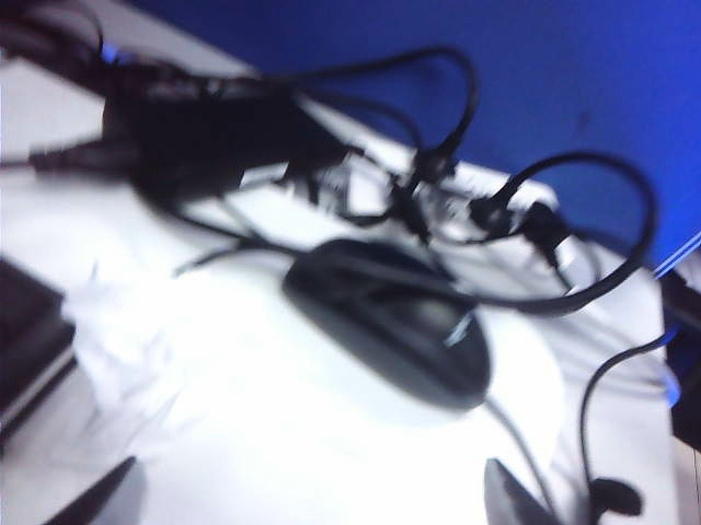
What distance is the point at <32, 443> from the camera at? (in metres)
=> ~0.167m
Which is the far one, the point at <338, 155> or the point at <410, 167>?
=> the point at <410, 167>
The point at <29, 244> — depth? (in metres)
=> ~0.211m
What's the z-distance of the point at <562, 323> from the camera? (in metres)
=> ~0.366m
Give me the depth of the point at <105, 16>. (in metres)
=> ~0.440m
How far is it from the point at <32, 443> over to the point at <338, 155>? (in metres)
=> ~0.224m
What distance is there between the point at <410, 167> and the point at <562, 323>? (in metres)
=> ~0.165m
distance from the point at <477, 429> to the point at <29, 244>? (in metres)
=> ~0.211m
